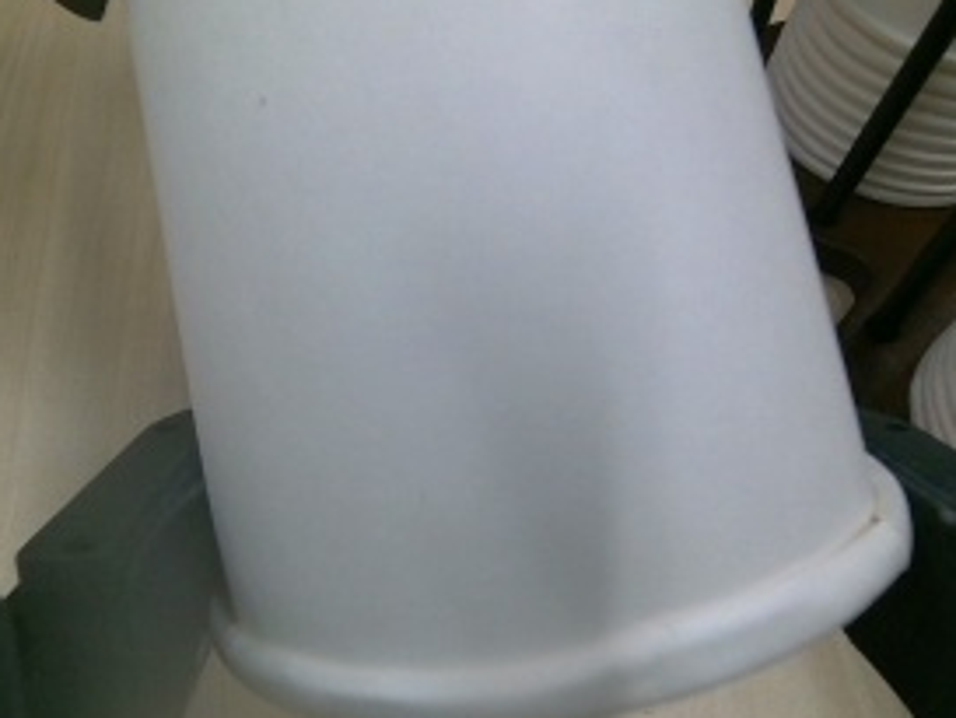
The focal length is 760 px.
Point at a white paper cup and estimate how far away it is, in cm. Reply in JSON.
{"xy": [481, 330], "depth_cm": 6.2}
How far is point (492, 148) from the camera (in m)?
0.062
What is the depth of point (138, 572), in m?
0.069
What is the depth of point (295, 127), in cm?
6.5
